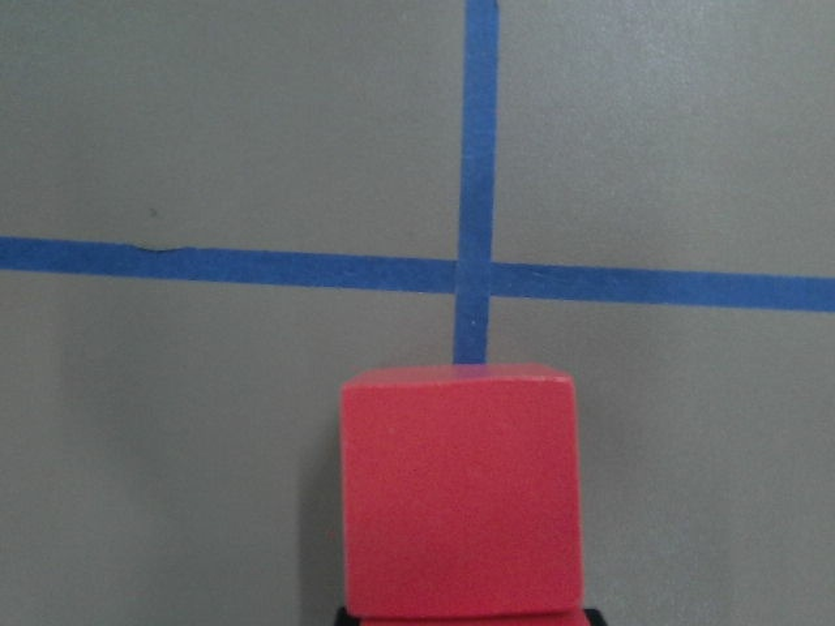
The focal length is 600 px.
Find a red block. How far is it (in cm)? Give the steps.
Pixel: (462, 489)
Endpoints: (344, 497), (577, 487)
Apparent size = sqrt((577 - 344)^2 + (497 - 487)^2) = 233 px
Physical size: about 5.0 cm
Distance from the camera = focal length * physical size / apparent size = 600 * 5.0 / 233 = 12.9 cm
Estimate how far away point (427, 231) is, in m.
0.178
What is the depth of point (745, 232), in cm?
17.5
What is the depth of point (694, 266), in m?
0.175
